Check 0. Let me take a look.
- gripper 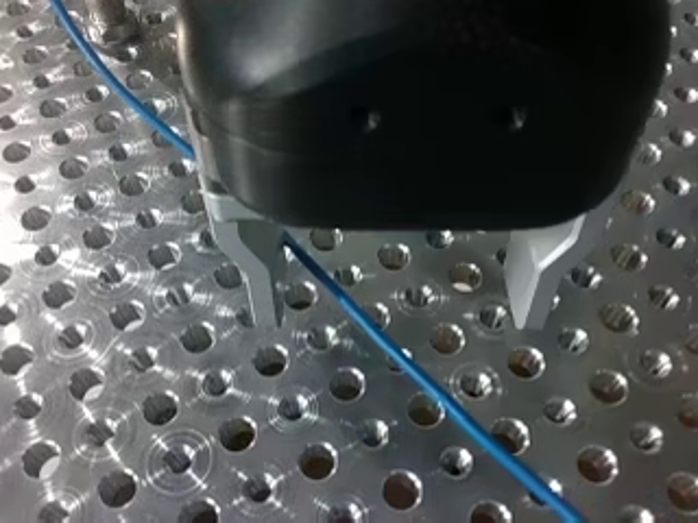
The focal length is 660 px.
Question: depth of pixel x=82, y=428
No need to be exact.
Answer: 16 cm.

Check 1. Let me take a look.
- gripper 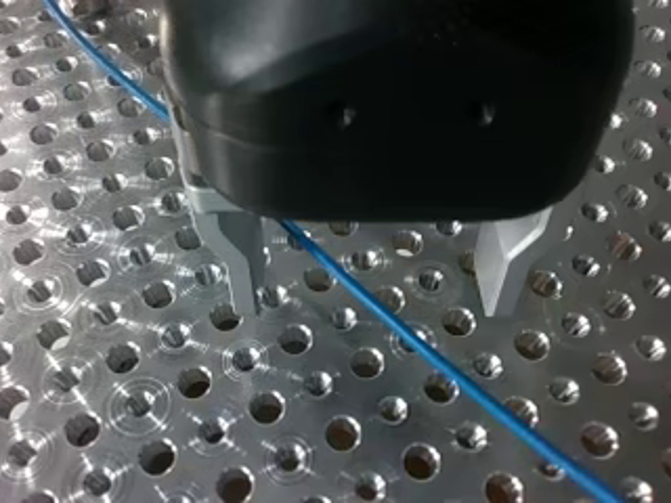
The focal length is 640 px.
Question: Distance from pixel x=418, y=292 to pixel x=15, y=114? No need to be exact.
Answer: 14 cm.

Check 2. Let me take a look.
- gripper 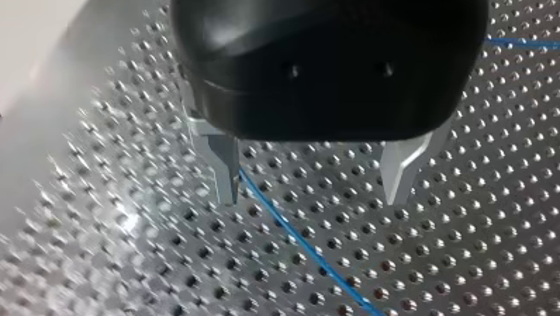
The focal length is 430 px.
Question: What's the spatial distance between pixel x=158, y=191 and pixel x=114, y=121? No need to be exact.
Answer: 6 cm.

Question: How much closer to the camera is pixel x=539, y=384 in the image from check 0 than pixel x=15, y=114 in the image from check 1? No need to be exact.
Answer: 5 cm.

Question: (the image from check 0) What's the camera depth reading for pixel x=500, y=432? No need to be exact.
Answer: 16 cm.

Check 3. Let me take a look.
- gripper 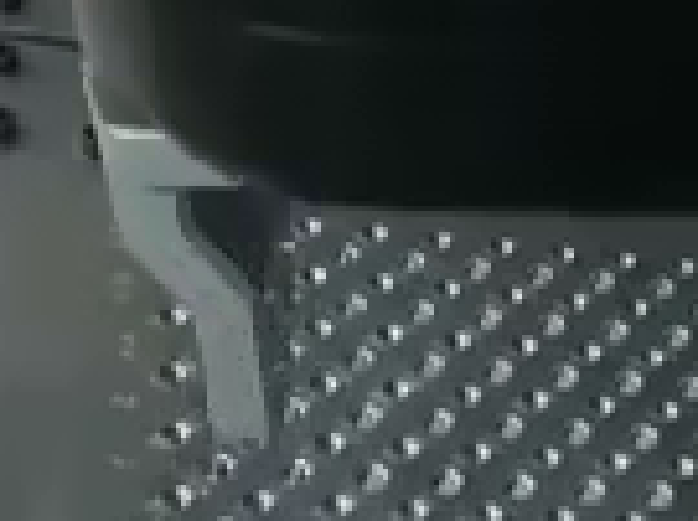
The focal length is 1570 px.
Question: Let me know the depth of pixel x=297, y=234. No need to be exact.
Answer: 46 cm.

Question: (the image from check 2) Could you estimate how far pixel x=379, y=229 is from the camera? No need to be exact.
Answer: 31 cm.

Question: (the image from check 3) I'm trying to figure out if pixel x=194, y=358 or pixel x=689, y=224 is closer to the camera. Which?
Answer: Pixel x=194, y=358.

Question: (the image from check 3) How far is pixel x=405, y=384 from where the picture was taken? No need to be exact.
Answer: 43 cm.

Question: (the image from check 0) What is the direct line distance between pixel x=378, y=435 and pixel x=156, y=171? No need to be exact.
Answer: 10 cm.

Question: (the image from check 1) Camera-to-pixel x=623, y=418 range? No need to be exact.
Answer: 16 cm.

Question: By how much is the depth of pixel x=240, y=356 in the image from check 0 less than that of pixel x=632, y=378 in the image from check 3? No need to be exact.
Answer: 28 cm.

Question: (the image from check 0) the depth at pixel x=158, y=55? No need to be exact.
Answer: 23 cm.

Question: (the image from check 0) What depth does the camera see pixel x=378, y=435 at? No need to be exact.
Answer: 16 cm.

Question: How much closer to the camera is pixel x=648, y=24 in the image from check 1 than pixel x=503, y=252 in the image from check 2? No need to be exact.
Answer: 7 cm.

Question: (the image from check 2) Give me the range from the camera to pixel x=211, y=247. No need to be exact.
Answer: 29 cm.

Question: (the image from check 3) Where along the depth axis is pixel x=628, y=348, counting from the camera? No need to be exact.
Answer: 46 cm.

